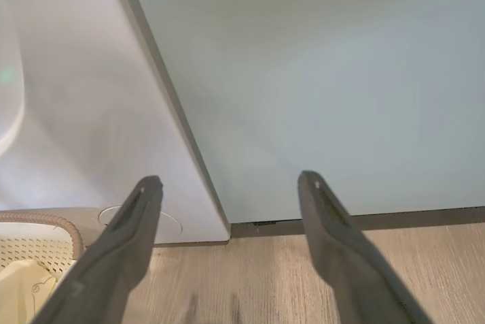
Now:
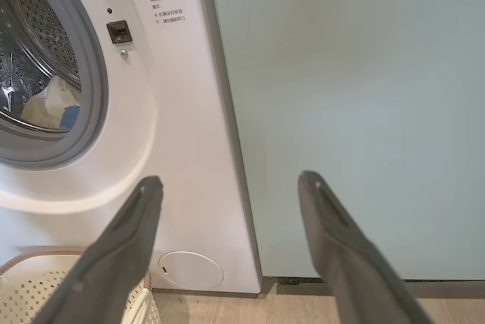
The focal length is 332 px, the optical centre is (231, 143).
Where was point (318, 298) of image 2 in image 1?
[298, 237]
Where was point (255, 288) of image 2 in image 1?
[223, 236]
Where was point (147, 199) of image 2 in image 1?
on the gripper
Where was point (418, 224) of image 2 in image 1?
[429, 147]
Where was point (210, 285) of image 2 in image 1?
[168, 237]
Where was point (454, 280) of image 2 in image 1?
[466, 208]
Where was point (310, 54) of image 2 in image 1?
out of view
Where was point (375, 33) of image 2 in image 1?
out of view
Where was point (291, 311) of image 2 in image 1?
[267, 256]
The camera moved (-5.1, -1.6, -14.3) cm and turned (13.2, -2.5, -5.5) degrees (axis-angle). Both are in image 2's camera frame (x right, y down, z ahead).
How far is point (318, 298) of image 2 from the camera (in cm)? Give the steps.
In image 1: (298, 237)
Lens distortion: small
Corrected for the turn = (298, 237) rotated by (-13.2, 2.5, 5.5) degrees = (307, 336)
Parallax in y = 336 − 298 = 38 px
Pixels from centre = 336 − 143 = 193 px
Depth = (focal length × move down − pixels from centre × move ahead) / parallax = (332 × (-1.6) − 193 × (-14.3)) / 38 = (-531.2 − (-2759.9)) / 38 = 2228.7 / 38 = 58.6 cm
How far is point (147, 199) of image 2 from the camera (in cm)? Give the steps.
In image 1: it moves with the camera, so can't triangulate
Depth ≈ 9.3 cm
